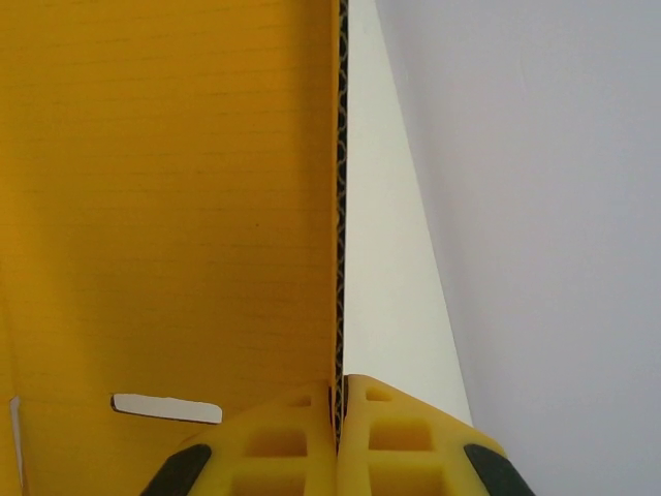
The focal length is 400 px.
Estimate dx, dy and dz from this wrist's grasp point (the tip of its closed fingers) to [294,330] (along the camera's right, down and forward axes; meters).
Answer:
(-0.012, -0.011, 0.025)

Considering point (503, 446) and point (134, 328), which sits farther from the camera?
point (503, 446)

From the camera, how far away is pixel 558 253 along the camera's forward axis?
1.311 ft

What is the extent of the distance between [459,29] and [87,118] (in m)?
0.360

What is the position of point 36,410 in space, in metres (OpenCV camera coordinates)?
(-0.103, 0.057, 0.139)

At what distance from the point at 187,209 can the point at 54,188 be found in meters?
0.045

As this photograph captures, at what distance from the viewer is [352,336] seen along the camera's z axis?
313mm

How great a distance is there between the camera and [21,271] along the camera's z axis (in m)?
0.130

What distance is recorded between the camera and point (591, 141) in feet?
1.151

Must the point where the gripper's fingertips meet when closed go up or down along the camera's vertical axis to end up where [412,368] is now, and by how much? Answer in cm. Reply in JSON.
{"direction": "down", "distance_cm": 8.0}

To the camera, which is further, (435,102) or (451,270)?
(451,270)

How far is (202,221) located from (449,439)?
0.282 feet

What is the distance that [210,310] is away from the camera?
122 mm

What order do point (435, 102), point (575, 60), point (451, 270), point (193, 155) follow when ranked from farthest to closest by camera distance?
1. point (451, 270)
2. point (435, 102)
3. point (575, 60)
4. point (193, 155)

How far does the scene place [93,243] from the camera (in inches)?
4.90

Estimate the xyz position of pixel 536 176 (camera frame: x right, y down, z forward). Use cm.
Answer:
(19.5, -6.8, 38.5)

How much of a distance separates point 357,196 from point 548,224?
0.201m

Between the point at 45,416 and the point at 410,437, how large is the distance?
135 mm

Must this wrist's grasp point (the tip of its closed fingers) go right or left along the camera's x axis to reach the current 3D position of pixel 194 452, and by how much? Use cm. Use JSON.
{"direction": "left", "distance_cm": 2.2}

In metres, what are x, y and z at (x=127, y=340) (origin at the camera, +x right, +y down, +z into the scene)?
(-0.066, 0.030, 0.130)

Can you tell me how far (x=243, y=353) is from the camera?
0.123 m

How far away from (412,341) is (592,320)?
18.6 cm

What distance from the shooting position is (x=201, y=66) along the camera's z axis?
0.108 meters

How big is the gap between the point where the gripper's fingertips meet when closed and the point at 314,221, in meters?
0.047

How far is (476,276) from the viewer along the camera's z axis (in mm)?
455

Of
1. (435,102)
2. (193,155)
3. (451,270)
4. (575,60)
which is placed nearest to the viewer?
(193,155)

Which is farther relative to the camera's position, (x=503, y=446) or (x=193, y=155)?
(x=503, y=446)
